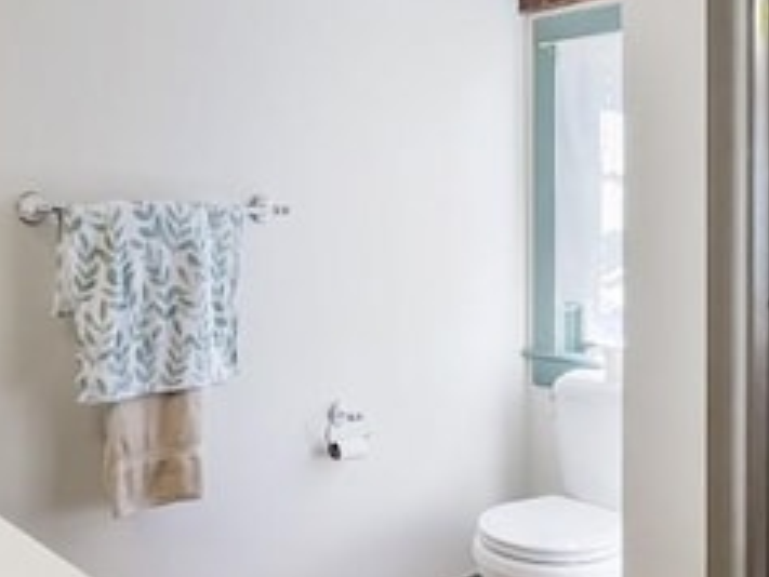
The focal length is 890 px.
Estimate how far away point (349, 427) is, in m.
2.363
